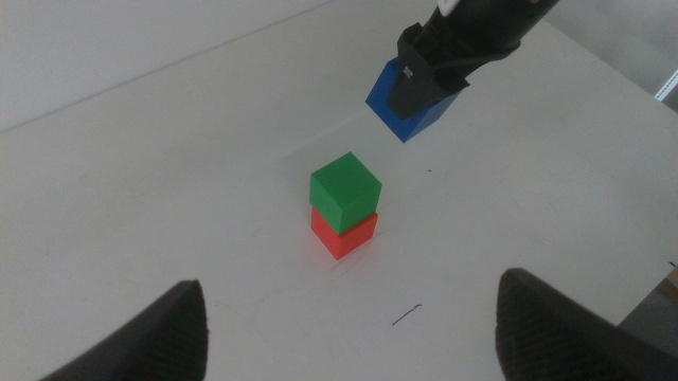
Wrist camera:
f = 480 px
Verify: width of the green cube > 10cm? Yes or no? -> No
Compute the depth of the green cube in camera coordinates. (in cm) -> Approx. 45.2cm
